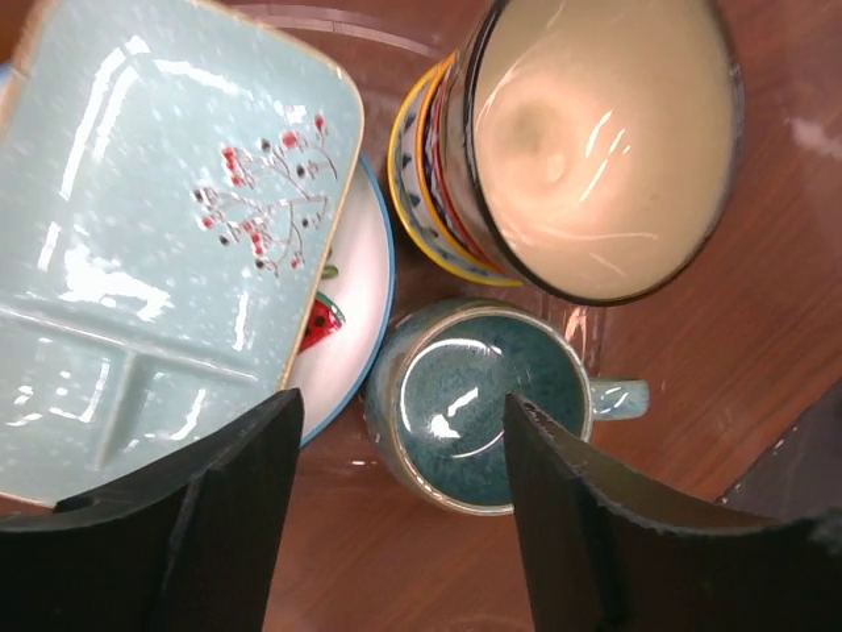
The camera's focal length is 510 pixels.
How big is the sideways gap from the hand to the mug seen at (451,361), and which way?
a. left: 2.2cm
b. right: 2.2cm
b.
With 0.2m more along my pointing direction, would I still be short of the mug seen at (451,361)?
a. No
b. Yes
a.
